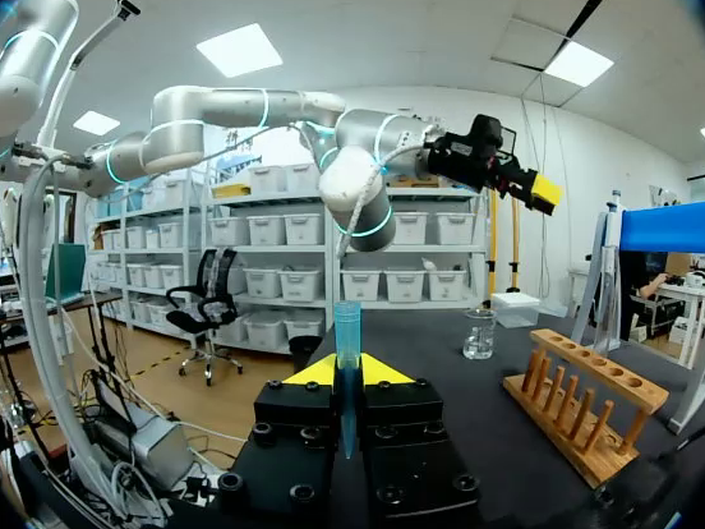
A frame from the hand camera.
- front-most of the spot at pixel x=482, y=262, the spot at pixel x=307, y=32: spot at pixel x=307, y=32
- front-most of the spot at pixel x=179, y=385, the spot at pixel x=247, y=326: spot at pixel x=179, y=385
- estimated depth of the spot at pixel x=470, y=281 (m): 2.3
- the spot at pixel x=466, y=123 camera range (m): 2.3
